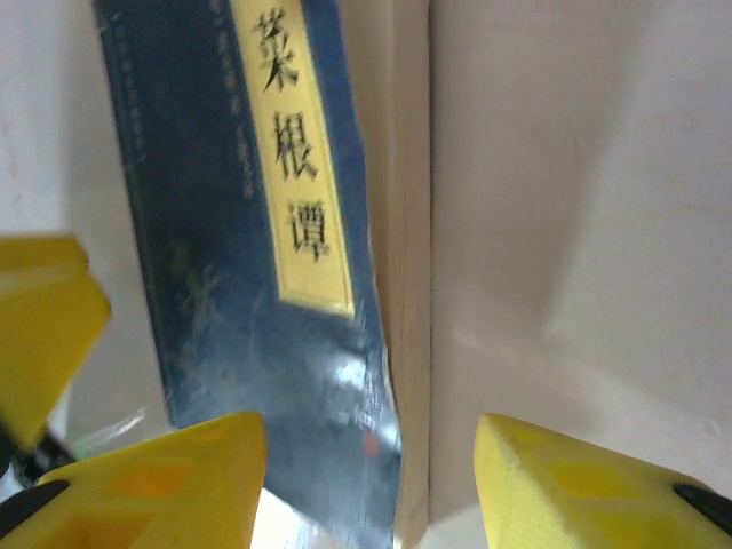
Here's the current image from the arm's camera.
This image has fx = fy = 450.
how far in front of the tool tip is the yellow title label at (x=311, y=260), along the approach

I'd say 4.5 centimetres.

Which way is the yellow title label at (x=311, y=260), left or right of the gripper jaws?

I'd say left.

